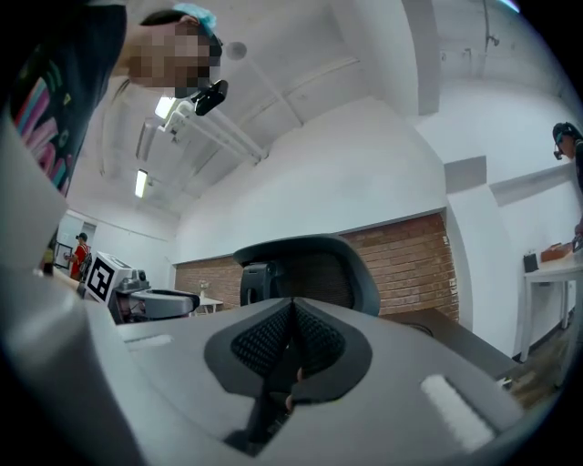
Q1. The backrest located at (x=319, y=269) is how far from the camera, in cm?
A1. Maybe 22.2 centimetres.

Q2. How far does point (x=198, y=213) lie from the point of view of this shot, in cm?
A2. I'd say 284.9 centimetres.

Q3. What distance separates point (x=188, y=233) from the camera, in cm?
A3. Around 293.7 centimetres.

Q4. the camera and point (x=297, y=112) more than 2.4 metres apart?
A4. nope

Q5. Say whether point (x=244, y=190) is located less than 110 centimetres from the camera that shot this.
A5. nope

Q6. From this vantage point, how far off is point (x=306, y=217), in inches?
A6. The camera is 48.8 inches from point (x=306, y=217).

